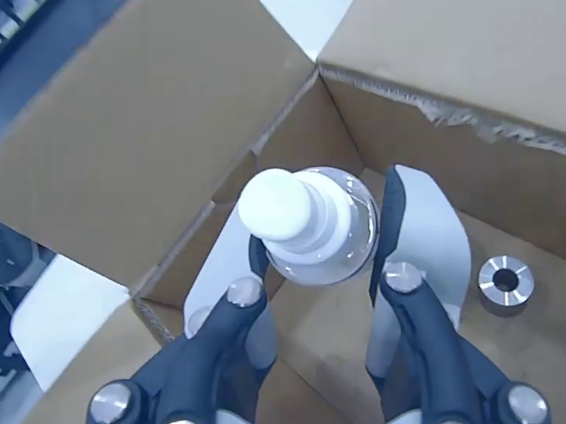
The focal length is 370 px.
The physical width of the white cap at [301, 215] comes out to 3.0 centimetres.
